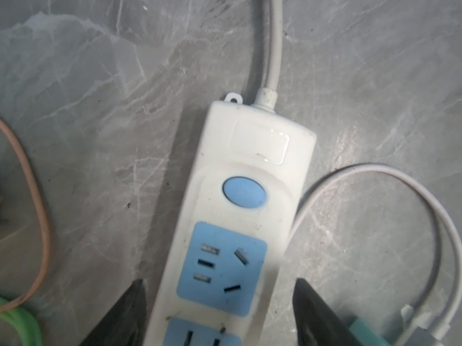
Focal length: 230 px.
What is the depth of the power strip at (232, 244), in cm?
10.4
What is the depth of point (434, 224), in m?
0.13
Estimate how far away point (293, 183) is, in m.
0.10
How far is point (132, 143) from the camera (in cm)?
13.1
